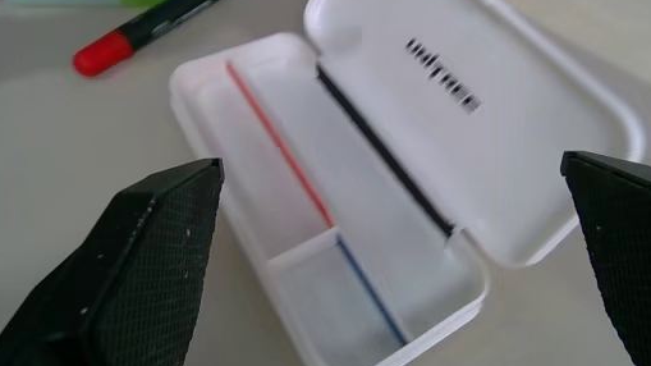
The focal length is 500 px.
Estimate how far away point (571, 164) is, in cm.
10.0
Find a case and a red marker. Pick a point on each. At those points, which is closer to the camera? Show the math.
Case: at (392, 149), depth ≈ 25.0 cm
Red marker: at (119, 44), depth ≈ 28.4 cm
Compare the depths: 25.0 < 28.4
Closer to the camera: case
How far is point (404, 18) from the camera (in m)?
0.244
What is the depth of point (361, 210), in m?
0.236
